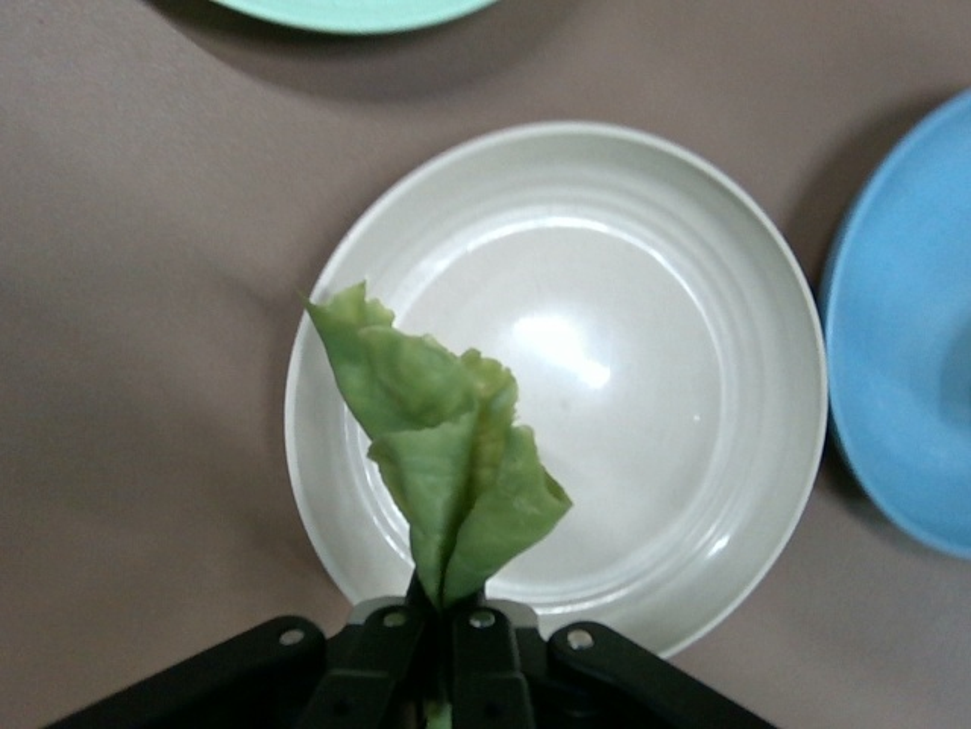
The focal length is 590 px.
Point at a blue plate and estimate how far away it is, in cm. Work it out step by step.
Location: (898, 272)
Opposite edges: (895, 148), (895, 523)
Size in the image = 523 - 148 = 375 px
True size ≈ 14.5 cm
Depth = focal length · true size / size in the image = 590 · 14.5 / 375 = 22.8 cm
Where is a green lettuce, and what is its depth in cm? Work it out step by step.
Location: (463, 474)
Opposite edges: (371, 457), (516, 396)
Size in the image = √((516 - 371)² + (457 - 396)²) = 157 px
True size ≈ 3.6 cm
Depth = focal length · true size / size in the image = 590 · 3.6 / 157 = 13.5 cm
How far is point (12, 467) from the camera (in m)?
0.189
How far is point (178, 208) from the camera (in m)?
0.192
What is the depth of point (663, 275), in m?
0.224
